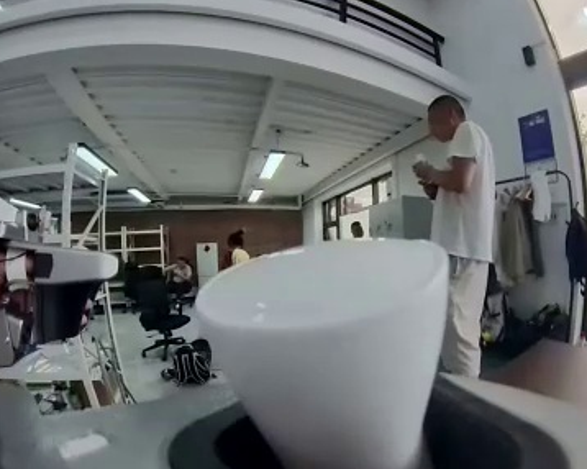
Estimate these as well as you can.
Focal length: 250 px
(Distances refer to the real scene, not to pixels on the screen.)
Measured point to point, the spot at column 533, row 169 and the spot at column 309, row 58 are 1.97 m apart.
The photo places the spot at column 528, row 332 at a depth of 1.21 m.
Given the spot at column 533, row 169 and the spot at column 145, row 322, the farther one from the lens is the spot at column 145, row 322.
